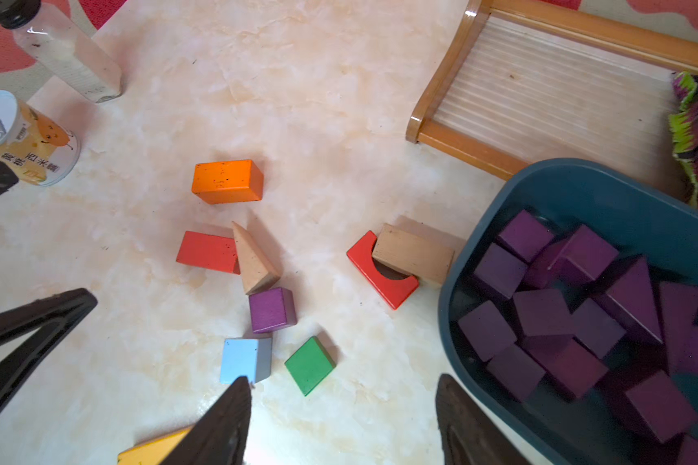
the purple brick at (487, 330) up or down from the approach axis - down
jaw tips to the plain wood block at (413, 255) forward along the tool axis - 0.127 m
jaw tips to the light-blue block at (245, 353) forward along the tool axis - 0.089 m
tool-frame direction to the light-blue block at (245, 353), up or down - down
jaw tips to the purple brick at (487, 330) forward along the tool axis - 0.085 m
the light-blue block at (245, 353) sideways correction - left: 0.076 m
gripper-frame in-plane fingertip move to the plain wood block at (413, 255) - right: 0.057 m, down: 0.024 m
